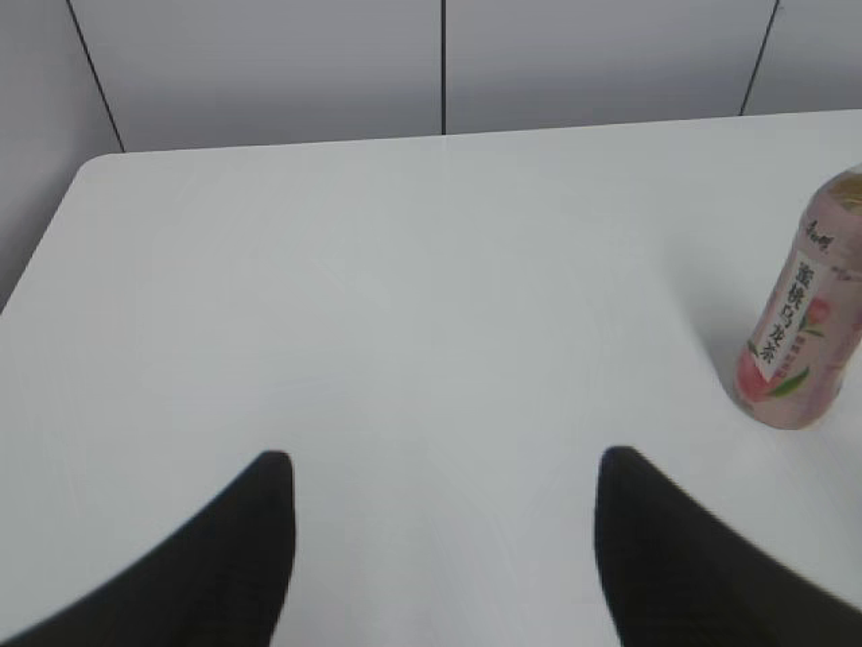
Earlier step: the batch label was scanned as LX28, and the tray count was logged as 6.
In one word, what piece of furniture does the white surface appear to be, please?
Table
Is the gripper going to be short of the bottle at pixel (807, 325) even after moving 100 mm in the direction it points? Write 1 for yes and 0 for no.
1
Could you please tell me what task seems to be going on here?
Possibly picking up a bottle
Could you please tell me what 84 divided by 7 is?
84 divided by 7 is 12.
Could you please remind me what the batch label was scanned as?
The batch label was scanned as LX28.
What lateral offset separates the bottle at pixel (807, 325) from the gripper's fingertips? (in millimeters) Number only. Use signs: + is right.
+197
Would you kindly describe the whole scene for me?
A pinkish bottle with Chinese writing and fruit pictures on its label is at the right edge of a mostly empty, smooth white surface. Two dark gripper fingers reach in from the bottom of the view. Plain grey panels with dark seams are in the background.
